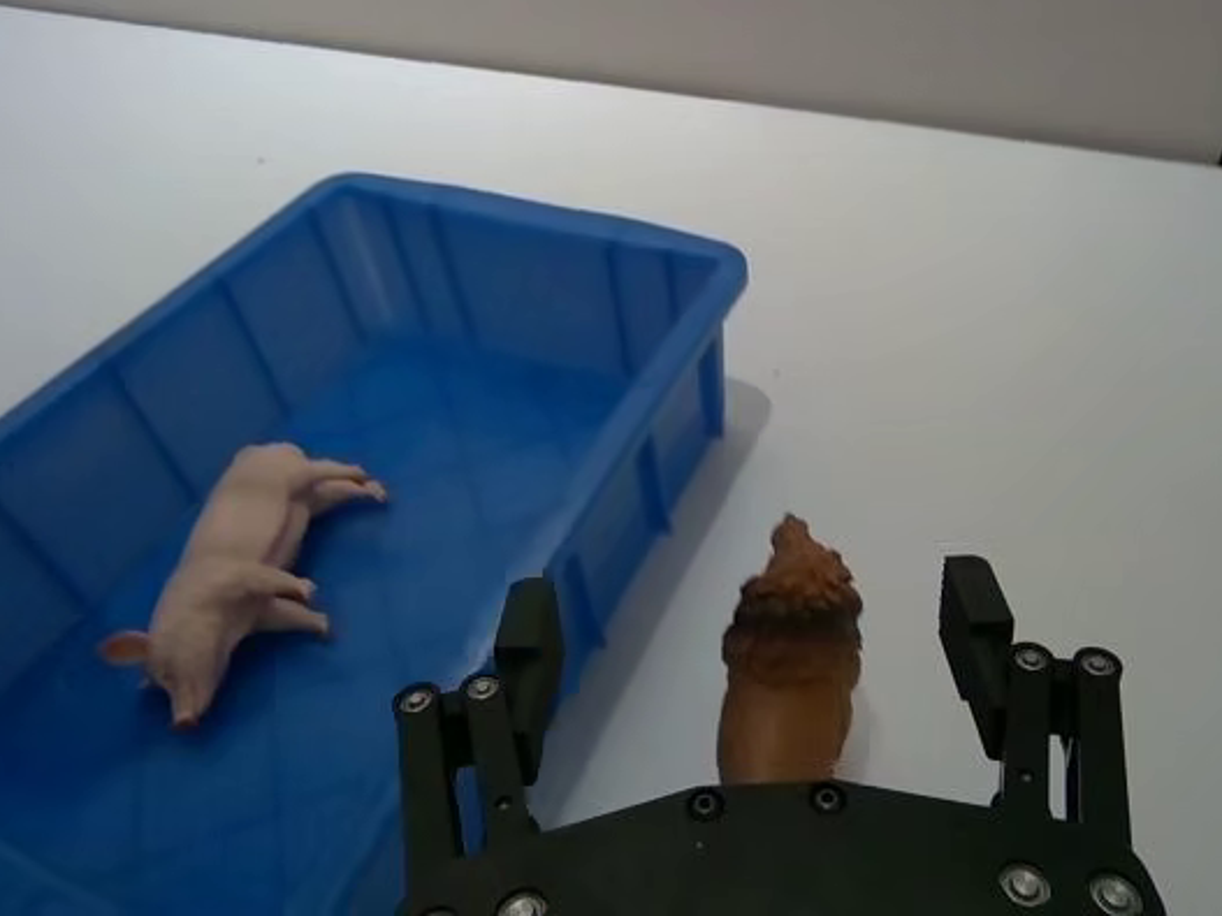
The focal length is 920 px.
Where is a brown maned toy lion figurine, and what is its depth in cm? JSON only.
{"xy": [791, 648], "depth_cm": 21.5}
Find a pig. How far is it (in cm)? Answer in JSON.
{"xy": [230, 555], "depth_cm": 27.3}
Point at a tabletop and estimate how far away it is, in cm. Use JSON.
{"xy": [1100, 383], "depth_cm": 35.6}
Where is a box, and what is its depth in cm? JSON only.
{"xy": [659, 246], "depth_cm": 31.3}
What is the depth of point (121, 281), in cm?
43.7
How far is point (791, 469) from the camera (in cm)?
33.0
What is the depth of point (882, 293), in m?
0.401
